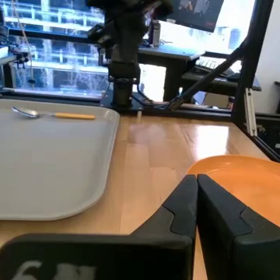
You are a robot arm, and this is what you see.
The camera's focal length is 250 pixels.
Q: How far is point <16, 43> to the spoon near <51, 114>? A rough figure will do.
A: Roughly 247 cm.
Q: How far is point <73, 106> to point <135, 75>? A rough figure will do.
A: Roughly 18 cm.
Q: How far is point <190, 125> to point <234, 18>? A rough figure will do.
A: Roughly 229 cm.
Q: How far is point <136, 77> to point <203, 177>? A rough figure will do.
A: Roughly 63 cm.
